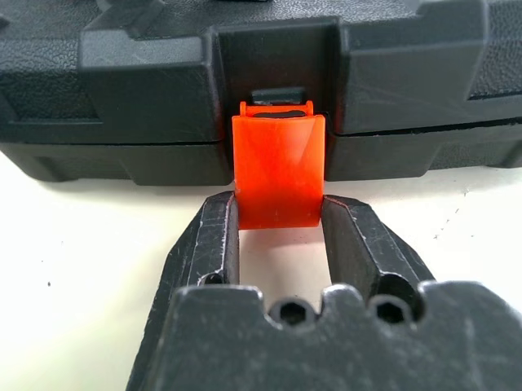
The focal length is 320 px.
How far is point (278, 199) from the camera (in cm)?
10.0
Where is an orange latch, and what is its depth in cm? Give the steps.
Position in the image: (278, 162)
Edges: (278, 105), (279, 228)
Apparent size = √((279 − 278)² + (228 − 105)²) = 123 px
Real size ≈ 3.8 cm
Distance = focal length × real size ÷ apparent size = 320 × 3.8 ÷ 123 = 9.9 cm
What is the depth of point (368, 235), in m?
0.07
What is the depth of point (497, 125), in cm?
10.2
